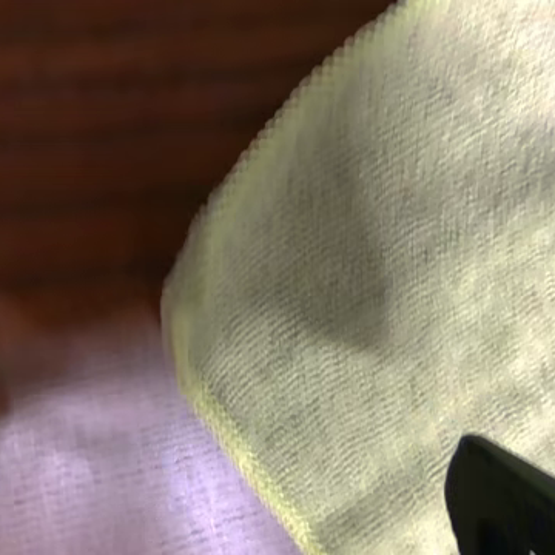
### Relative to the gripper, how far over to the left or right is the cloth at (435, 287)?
right: 5.5 centimeters

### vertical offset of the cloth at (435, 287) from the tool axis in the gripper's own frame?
up: 1.7 centimeters

